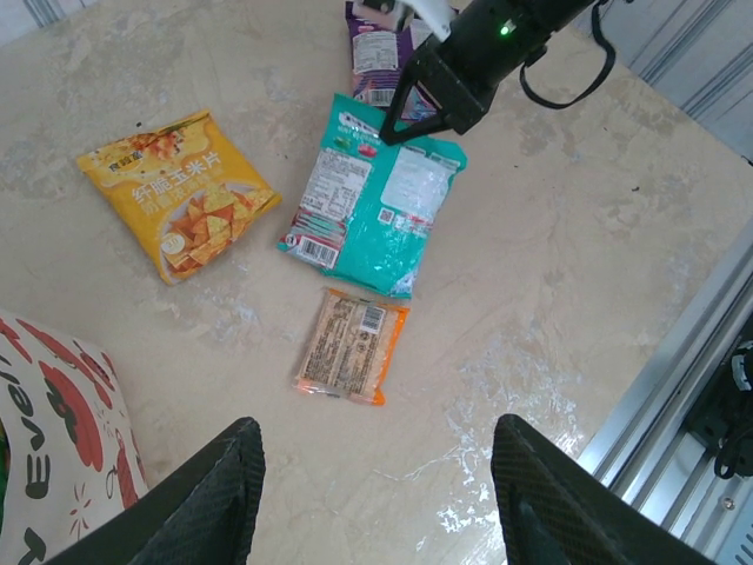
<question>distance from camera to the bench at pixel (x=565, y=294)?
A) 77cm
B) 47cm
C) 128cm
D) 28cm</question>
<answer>B</answer>
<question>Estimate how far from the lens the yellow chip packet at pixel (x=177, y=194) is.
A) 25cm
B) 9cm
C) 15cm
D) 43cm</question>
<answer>D</answer>
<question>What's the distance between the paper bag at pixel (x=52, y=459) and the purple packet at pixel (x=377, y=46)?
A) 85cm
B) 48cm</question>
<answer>B</answer>
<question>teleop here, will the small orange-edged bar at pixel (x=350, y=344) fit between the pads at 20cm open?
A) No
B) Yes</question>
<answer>B</answer>
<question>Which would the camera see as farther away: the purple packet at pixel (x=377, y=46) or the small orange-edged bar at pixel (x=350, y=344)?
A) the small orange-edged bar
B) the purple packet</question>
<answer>B</answer>
